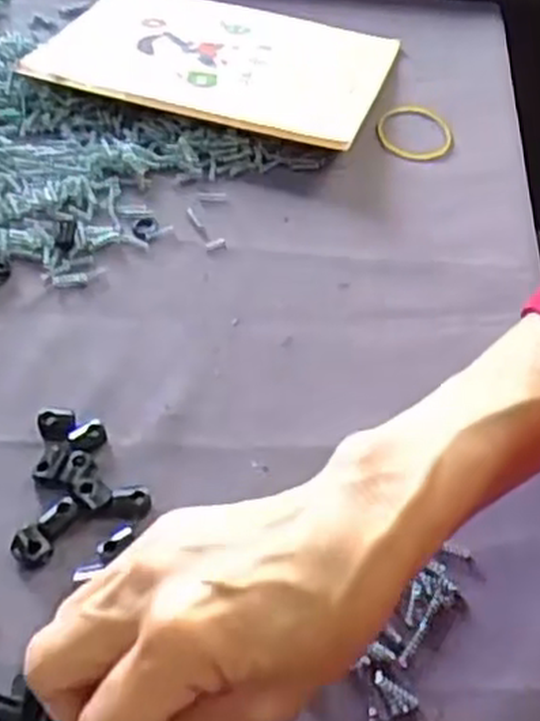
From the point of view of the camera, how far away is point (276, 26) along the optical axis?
56.9cm

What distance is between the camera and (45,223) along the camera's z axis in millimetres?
454

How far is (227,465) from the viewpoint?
0.37m

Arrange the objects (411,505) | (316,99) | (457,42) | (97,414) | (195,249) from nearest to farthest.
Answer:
1. (411,505)
2. (97,414)
3. (195,249)
4. (316,99)
5. (457,42)

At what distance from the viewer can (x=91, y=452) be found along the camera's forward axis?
371 mm

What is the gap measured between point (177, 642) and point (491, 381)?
141mm

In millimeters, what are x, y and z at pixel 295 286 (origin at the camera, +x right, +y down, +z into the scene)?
(13, -38, 434)

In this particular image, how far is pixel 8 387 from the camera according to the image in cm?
39.3

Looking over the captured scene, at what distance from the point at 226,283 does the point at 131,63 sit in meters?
0.18

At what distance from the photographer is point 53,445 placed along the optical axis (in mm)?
375

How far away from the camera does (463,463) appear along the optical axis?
28.8 cm

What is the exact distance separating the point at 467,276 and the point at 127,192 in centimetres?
19.2

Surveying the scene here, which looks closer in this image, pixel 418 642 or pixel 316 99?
pixel 418 642

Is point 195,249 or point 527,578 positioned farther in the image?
point 195,249

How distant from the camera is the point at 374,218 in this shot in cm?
46.3

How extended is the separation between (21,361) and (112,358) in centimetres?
4.1

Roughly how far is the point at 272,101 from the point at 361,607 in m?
0.32

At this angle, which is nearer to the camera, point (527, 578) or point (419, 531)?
point (419, 531)

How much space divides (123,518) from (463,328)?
18.2 centimetres

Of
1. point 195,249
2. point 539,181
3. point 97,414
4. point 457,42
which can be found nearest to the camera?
point 97,414

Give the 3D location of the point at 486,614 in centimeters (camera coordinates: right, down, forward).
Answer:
(8.3, 9.5, 33.3)

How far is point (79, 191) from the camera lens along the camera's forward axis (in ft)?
1.53

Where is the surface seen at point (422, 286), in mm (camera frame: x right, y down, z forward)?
(79, -39, 434)
